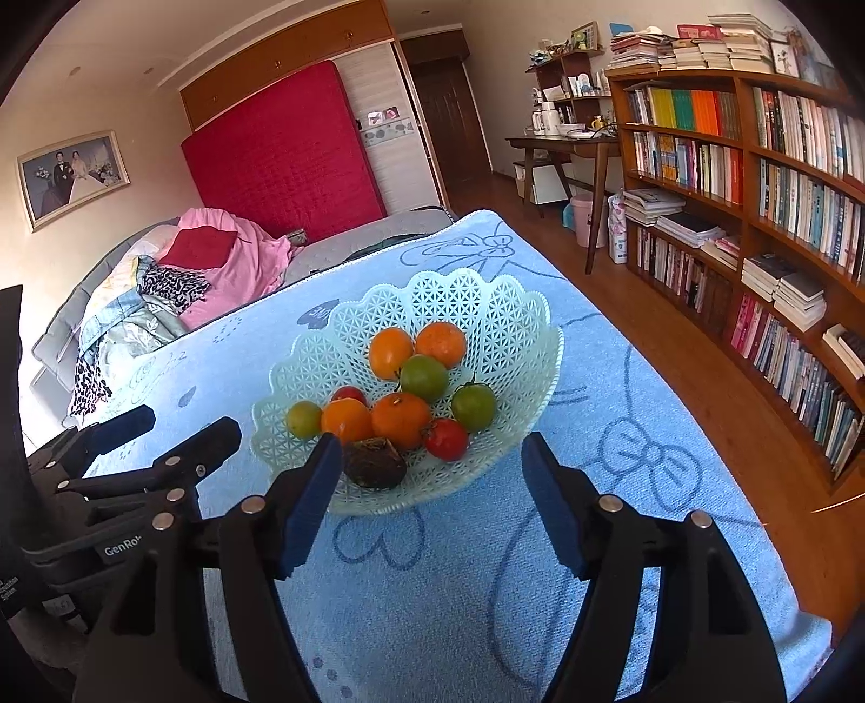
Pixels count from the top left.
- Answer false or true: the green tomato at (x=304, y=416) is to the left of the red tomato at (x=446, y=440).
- True
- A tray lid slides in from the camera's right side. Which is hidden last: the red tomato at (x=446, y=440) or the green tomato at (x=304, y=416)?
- The green tomato
